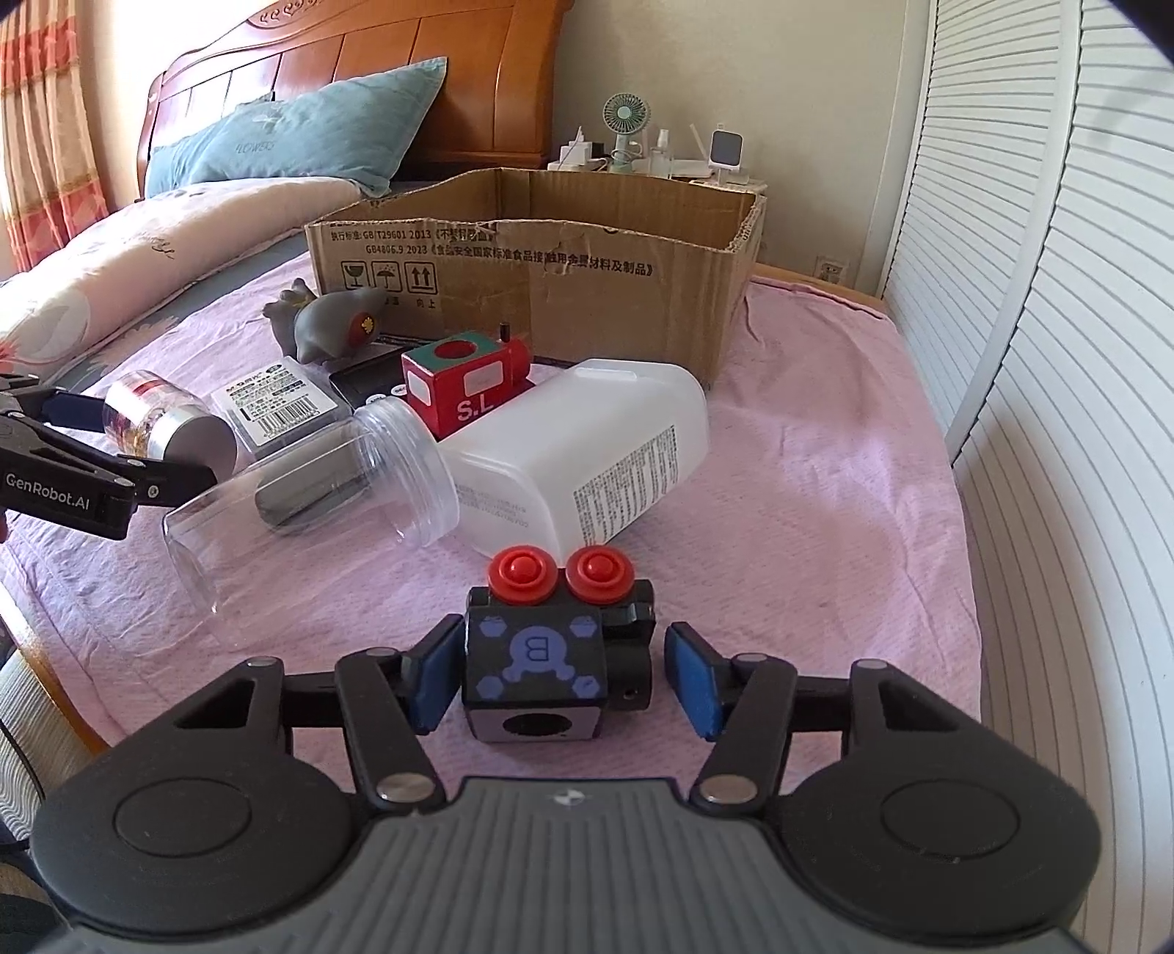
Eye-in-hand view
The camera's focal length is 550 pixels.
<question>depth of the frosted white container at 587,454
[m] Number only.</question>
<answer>0.164</answer>
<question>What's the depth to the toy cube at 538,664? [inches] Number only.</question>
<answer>4.7</answer>
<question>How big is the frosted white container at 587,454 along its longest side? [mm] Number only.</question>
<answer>101</answer>
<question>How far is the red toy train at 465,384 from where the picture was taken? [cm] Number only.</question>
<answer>20.2</answer>
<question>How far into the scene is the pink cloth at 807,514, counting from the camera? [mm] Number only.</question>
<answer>212</answer>
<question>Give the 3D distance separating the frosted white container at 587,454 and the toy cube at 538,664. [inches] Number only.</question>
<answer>2.7</answer>
